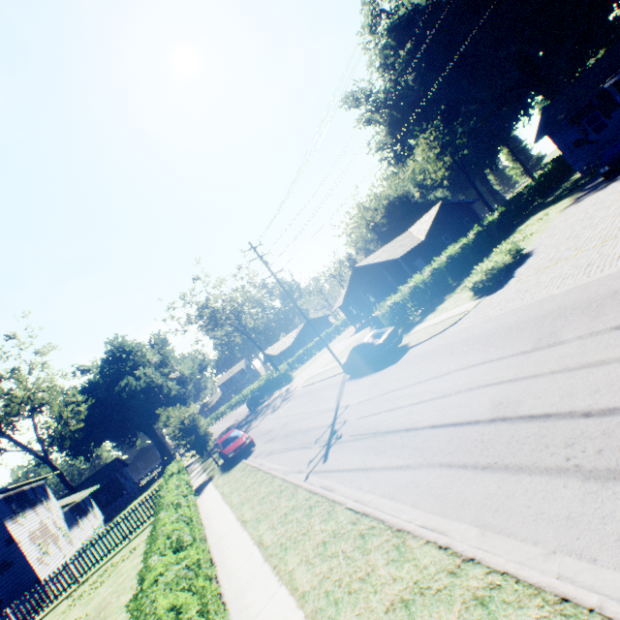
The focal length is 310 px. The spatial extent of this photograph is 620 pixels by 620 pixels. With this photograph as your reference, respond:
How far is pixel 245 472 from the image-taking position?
52.0 feet

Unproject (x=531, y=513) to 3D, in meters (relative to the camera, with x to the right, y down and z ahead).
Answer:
(3.02, 2.79, 4.23)

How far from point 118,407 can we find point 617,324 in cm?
6558

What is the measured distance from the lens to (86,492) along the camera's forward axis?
34969 mm

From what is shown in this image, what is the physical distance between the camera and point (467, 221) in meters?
38.1

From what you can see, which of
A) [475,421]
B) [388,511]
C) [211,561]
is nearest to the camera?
[388,511]

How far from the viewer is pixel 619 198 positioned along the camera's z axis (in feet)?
49.3

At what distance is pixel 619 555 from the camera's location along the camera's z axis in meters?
3.23

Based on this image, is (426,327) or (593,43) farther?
(593,43)

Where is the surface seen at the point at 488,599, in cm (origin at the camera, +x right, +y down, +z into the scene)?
(205, 332, 356)

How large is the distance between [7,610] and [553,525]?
1131 inches

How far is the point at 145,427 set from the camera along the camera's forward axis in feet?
191

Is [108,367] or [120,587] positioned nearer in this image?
[120,587]

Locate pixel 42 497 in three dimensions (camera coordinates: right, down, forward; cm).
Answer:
(-2483, 1738, 2873)

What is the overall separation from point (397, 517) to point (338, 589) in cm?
157

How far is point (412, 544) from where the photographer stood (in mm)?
4945

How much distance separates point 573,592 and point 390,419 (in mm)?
6853

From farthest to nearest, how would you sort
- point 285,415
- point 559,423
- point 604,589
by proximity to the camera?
1. point 285,415
2. point 559,423
3. point 604,589

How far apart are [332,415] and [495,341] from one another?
8.02 meters

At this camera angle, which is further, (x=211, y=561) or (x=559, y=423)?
(x=211, y=561)

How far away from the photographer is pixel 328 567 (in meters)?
5.75

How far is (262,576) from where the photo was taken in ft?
22.6

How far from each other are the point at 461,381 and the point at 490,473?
4004 millimetres
